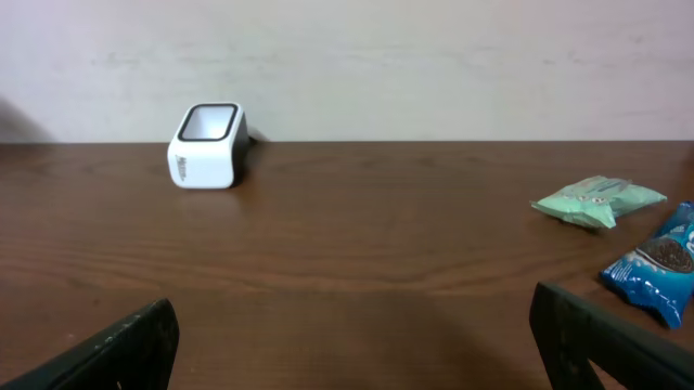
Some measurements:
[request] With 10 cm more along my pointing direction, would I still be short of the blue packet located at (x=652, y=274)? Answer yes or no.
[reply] yes
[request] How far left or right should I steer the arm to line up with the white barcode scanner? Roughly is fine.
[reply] left by 17 cm
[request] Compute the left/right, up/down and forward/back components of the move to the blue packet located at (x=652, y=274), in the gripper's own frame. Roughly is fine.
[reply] right by 26 cm / down by 11 cm / forward by 17 cm
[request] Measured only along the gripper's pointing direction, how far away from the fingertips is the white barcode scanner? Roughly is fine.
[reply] approx. 36 cm
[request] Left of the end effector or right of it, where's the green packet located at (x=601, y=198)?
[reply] right
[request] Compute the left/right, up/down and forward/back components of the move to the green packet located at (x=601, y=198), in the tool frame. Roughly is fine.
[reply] right by 27 cm / down by 9 cm / forward by 26 cm
